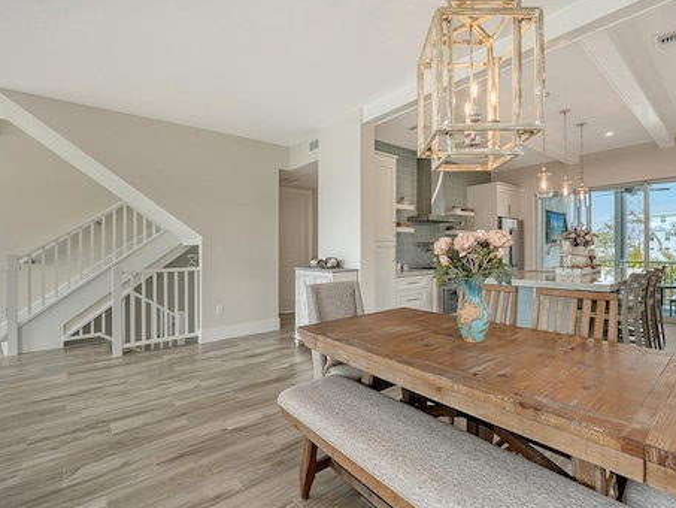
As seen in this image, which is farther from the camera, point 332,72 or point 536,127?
point 332,72

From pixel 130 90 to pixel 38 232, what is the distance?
2848 mm

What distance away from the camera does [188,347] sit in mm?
4457

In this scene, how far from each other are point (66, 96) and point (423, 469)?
4.61 metres

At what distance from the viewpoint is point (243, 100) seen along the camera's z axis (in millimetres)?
3824

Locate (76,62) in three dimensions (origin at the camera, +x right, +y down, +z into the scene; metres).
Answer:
(-2.17, -1.61, 3.06)

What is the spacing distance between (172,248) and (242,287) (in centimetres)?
122

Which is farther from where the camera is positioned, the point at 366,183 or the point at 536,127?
the point at 366,183

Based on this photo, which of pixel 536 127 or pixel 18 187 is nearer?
pixel 536 127

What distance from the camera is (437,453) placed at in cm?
124

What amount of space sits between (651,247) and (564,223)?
1486mm

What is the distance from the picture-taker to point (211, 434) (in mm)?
2386

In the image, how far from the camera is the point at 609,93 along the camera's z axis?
3551mm

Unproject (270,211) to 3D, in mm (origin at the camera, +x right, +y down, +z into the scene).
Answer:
(-985, -643, 5327)

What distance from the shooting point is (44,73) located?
3.25 metres

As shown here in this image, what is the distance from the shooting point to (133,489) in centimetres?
188

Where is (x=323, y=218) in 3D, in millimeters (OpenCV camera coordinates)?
(-177, -463, 4613)

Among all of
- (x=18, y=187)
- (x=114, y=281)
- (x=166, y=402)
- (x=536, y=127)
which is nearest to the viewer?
(x=536, y=127)

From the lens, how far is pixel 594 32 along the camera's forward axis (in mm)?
2270

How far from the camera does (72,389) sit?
317 cm

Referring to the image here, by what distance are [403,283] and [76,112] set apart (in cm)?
426

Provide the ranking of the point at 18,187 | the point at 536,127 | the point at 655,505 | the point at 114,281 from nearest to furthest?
the point at 655,505, the point at 536,127, the point at 114,281, the point at 18,187

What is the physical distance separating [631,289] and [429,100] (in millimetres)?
2594
